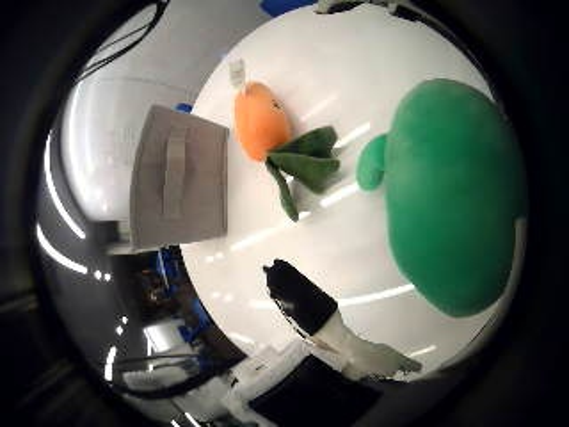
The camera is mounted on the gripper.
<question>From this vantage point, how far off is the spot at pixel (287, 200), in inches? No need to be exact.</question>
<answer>~5 inches</answer>
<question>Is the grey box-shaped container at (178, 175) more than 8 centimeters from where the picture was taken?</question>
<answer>Yep</answer>
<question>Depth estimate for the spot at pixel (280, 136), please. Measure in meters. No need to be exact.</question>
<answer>~0.12 meters</answer>
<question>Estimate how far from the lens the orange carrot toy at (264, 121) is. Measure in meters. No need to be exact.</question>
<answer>~0.11 meters</answer>
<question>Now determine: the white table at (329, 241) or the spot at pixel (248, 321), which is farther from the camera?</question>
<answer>The spot at pixel (248, 321)</answer>
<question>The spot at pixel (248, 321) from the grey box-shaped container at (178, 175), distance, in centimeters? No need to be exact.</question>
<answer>~29 centimeters</answer>
